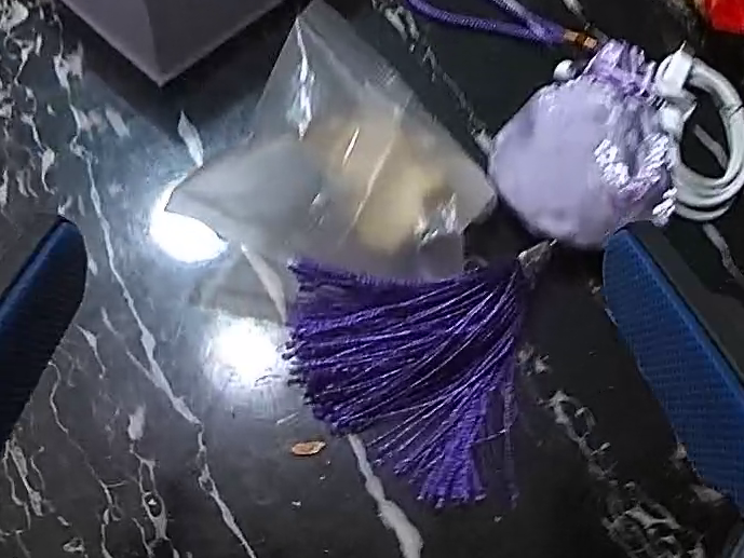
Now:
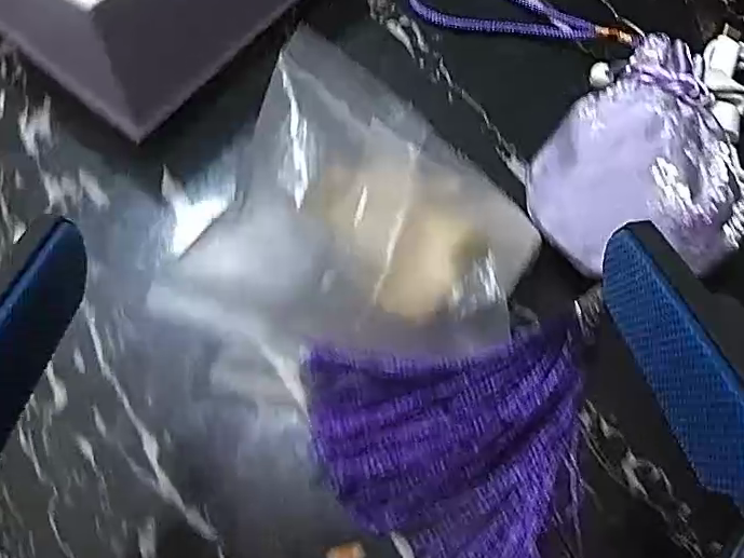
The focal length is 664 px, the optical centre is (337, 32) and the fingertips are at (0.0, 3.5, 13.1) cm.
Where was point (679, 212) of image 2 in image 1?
[615, 186]
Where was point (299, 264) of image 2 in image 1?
[295, 187]
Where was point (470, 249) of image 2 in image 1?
[437, 194]
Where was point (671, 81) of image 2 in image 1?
[622, 81]
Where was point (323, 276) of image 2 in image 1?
[314, 198]
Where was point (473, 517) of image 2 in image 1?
[419, 424]
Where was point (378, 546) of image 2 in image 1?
[336, 442]
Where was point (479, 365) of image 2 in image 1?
[436, 290]
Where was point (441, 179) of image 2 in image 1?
[418, 135]
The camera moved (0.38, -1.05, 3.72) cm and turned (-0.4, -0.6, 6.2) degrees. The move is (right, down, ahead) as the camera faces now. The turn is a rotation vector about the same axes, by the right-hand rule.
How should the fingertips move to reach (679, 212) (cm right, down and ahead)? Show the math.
In image 1: (615, 186)
Lens distortion: too large to triangulate
Depth ≈ 15.6 cm
Right of the camera ≈ 9.1 cm
Down from the camera ≈ 4.8 cm
Offset = (right, down, depth) − fingertips = (9.1, 4.8, 15.6) − (0.0, 3.5, 13.1) = (9.1, 1.3, 2.5) cm
Between the fingers? no
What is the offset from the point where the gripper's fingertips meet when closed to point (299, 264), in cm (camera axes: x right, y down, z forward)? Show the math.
In image 1: (295, 187)
Lens distortion: too large to triangulate
Depth ≈ 14.4 cm
Right of the camera ≈ -0.9 cm
Down from the camera ≈ 5.3 cm
Offset = (right, down, depth) − fingertips = (-0.9, 5.3, 14.4) − (0.0, 3.5, 13.1) = (-0.9, 1.8, 1.3) cm
Between the fingers? no
